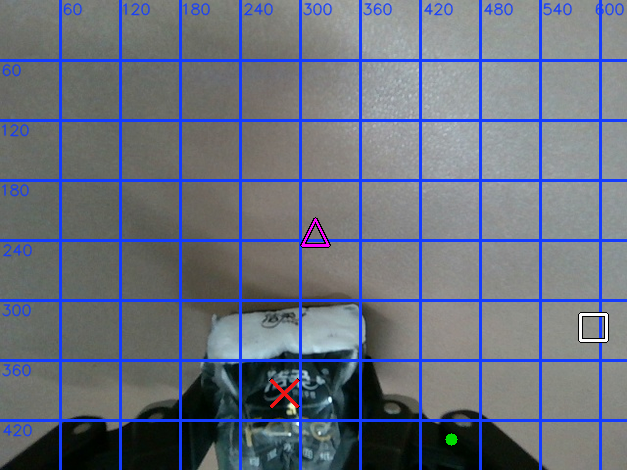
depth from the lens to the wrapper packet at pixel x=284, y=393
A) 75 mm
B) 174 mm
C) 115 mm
C)
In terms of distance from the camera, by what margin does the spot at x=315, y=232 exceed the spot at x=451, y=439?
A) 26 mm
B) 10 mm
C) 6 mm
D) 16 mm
A)
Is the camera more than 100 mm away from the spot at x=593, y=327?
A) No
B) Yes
B)
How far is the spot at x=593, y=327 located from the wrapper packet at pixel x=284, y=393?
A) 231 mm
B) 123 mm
B)
